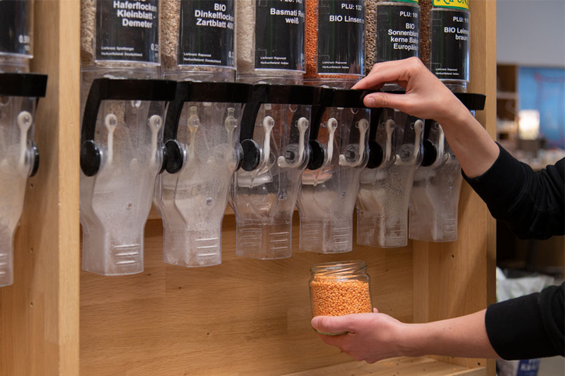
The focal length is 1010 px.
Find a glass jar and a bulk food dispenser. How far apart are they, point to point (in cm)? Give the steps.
Glass jar: at (339, 289), depth ≈ 150.9 cm
Bulk food dispenser: at (199, 169), depth ≈ 136.1 cm
Offset in the image plane ≈ 26.4 cm
Depth offset = 150.9 − 136.1 = 14.8 cm
Distance = √(offset in the image plane² + depth offset²) = √(26.4² + 14.8²) = 30.3 cm
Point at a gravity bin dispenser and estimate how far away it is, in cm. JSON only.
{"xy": [120, 170], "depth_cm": 130.4}
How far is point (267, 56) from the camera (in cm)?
139.0
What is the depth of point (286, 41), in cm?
139.5
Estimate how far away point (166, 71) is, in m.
1.368
